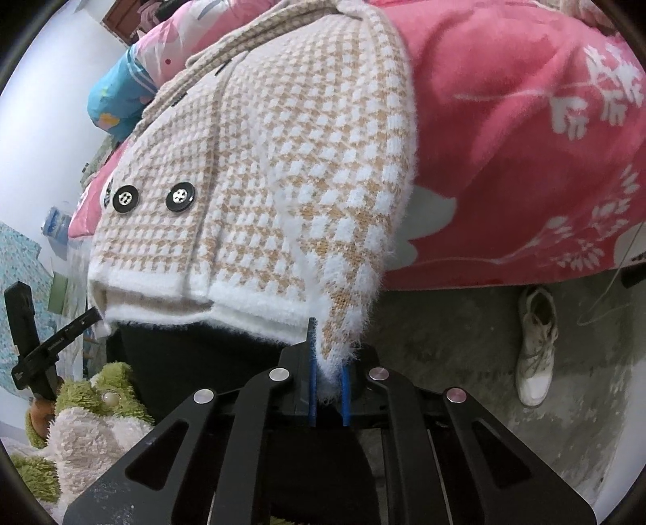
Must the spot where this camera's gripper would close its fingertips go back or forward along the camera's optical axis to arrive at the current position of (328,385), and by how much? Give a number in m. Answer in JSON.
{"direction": "back", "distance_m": 0.044}

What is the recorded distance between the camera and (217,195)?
0.506ft

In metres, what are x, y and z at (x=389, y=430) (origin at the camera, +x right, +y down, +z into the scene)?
(0.017, 0.045, 0.054)

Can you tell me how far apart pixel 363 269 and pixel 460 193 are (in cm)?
12.4

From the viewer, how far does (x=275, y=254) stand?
0.414ft

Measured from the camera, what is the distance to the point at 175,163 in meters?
0.16

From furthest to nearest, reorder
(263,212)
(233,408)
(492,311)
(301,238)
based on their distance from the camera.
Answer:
(492,311) → (263,212) → (301,238) → (233,408)

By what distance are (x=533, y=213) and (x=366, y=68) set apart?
171 millimetres

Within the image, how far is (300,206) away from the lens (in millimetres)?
102

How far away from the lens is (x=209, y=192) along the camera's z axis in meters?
0.16

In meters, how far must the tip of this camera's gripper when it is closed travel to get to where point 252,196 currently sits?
0.09

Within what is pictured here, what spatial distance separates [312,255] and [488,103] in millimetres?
134

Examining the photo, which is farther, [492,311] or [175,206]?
[492,311]

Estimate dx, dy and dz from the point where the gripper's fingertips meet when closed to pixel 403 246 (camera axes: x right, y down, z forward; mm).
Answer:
(81, -54, 131)

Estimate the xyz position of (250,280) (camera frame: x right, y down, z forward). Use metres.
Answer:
(-0.042, 0.009, 0.126)

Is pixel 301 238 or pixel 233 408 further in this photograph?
pixel 301 238

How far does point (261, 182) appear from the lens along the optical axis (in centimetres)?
14.3

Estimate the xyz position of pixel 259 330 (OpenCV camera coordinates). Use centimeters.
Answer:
(-3.6, 3.5, 12.0)

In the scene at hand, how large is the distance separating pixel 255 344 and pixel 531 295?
0.52m

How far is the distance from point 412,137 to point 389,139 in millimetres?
12

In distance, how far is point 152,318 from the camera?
0.13 m

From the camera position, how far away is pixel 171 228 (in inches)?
5.70

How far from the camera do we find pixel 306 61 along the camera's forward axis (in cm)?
12.5

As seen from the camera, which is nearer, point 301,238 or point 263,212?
point 301,238

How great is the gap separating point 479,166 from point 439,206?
2.16 inches

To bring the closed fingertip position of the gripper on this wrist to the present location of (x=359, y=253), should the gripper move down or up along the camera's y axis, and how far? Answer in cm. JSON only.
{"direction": "up", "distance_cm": 4.0}

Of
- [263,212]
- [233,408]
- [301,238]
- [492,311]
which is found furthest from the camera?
[492,311]
